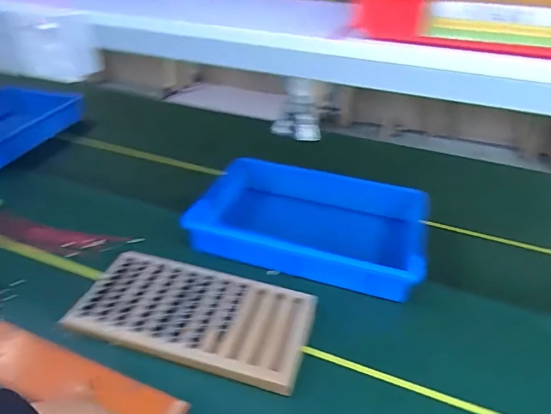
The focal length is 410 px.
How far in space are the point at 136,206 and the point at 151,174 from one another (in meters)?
0.186

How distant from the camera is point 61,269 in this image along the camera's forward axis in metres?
0.709

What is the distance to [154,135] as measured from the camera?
3.976 ft

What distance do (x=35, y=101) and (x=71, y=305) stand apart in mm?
734

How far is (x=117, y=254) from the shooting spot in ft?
2.352

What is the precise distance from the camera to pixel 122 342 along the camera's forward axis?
0.586m

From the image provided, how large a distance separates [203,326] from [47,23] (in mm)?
445

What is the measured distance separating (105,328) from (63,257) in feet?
0.710

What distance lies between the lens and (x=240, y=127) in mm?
1222

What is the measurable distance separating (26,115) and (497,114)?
244.7 cm

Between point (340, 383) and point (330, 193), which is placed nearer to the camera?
point (340, 383)

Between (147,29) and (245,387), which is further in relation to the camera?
(245,387)

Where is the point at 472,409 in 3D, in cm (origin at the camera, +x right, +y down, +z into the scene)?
(26.5, 27.3, 55.0)

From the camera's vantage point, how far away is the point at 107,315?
0.607 metres

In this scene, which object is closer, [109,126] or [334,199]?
[334,199]

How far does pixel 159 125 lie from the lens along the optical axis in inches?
47.48

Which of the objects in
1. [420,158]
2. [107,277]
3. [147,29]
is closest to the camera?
[147,29]

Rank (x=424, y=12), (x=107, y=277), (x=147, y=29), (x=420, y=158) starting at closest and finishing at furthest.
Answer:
(x=424, y=12) → (x=147, y=29) → (x=107, y=277) → (x=420, y=158)

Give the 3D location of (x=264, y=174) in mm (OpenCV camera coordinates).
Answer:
(-25, -73, 918)

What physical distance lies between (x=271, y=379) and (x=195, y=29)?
45.4 cm

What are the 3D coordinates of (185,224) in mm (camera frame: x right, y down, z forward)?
(-159, 31, 718)

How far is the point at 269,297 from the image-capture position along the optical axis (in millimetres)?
670

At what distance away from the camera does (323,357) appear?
607mm
